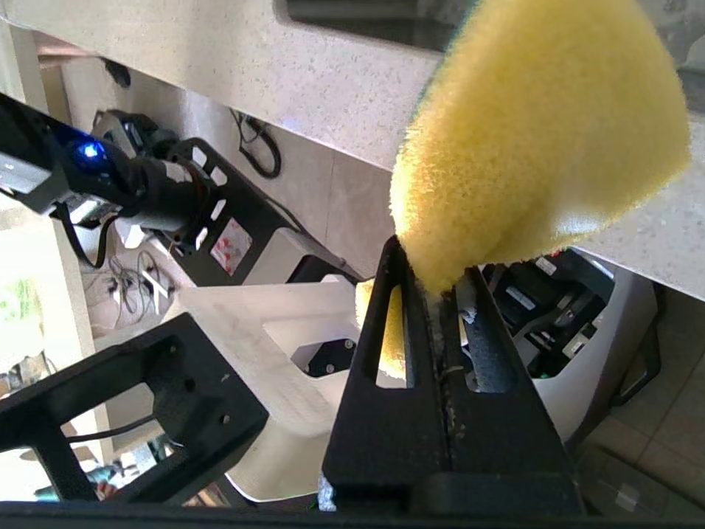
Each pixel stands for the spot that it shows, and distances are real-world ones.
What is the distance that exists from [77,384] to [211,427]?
0.078 metres

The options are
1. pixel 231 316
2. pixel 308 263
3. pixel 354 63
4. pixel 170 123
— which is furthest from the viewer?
pixel 170 123

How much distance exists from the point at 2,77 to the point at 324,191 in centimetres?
100.2

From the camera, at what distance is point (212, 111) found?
219.2 cm

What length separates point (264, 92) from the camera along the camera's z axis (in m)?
0.501

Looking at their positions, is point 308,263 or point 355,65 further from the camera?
point 308,263

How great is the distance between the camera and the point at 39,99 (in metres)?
1.076

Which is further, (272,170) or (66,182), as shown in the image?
(272,170)

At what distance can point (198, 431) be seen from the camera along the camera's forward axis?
0.911ft

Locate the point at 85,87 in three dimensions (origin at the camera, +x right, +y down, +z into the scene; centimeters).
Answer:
(-166.3, -110.7, 305.7)

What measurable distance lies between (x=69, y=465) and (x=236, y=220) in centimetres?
38.6

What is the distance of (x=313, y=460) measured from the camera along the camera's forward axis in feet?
0.979

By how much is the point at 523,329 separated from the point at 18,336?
1539mm

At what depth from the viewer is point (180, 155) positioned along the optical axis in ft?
2.151

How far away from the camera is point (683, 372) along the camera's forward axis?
111.0 cm

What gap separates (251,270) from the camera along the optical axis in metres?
0.588

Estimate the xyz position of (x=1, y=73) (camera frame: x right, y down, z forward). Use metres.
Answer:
(-0.789, -0.431, 1.113)

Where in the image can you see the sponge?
(540, 132)
